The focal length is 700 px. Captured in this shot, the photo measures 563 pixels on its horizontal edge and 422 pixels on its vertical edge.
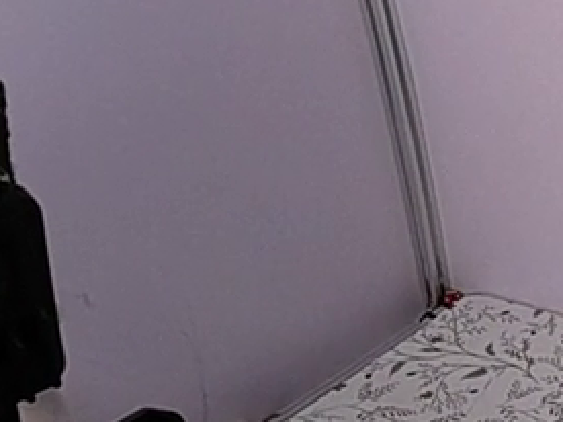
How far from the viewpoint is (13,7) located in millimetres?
594

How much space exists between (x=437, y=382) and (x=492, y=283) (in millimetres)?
188

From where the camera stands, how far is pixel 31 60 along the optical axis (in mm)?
614

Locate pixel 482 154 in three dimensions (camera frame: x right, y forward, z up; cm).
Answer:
(23.7, 80.3, 6.4)

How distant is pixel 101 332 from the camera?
0.70m

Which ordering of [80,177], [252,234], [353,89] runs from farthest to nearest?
[353,89], [252,234], [80,177]

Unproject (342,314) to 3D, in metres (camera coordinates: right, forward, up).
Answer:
(0.078, 0.879, -0.131)

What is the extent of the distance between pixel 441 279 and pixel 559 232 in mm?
219

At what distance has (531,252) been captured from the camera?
0.80 meters

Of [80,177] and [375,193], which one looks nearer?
[80,177]

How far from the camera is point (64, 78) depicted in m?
0.64

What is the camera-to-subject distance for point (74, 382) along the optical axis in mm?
687

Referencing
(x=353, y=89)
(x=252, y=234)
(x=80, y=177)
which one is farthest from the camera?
(x=353, y=89)

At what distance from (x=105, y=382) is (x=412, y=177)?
17.92 inches

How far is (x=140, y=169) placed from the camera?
69.3cm

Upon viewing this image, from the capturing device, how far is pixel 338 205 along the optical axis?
846 mm

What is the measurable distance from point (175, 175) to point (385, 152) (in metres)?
0.29

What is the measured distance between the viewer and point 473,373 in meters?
0.74

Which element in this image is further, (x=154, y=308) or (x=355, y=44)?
(x=355, y=44)

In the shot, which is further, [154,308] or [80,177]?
[154,308]

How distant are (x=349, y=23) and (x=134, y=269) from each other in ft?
1.26

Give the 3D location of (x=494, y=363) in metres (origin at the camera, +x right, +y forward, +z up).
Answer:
(0.237, 0.746, -0.172)

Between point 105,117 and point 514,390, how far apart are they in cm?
50.3
